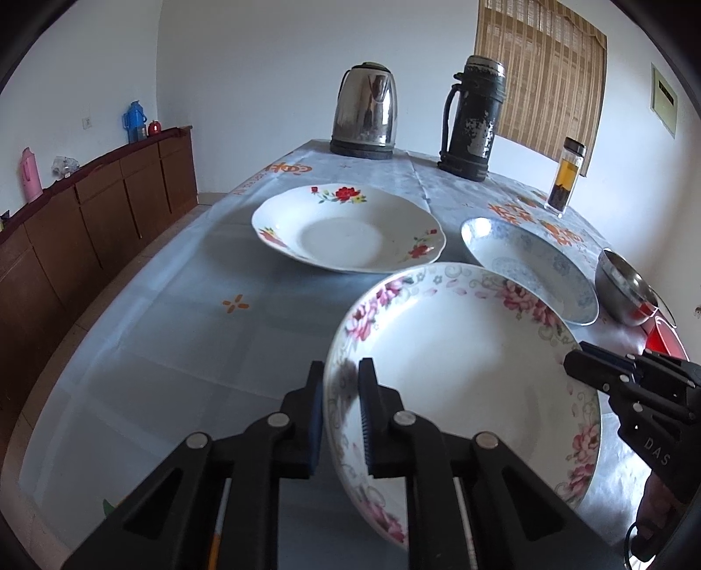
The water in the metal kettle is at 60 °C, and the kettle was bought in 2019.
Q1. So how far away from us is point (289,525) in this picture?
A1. 0.087 m

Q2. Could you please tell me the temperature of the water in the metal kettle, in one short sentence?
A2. The water in the metal kettle is at 60 °C.

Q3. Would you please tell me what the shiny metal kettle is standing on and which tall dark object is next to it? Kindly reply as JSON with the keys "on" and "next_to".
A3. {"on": "covered table", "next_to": "dark flask"}

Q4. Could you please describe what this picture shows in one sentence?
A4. A black gripper holds a floral plate by its rim over a cloth-covered table with other plates, a metal kettle and a dark flask, while brown cabinets line the wall on the left.

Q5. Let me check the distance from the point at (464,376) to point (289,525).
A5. 0.125 m

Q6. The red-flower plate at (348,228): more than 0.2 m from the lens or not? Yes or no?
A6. yes

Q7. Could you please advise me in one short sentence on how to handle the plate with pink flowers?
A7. Hold it firmly but gently by the rim, and set it down slowly so it doesn't chip.

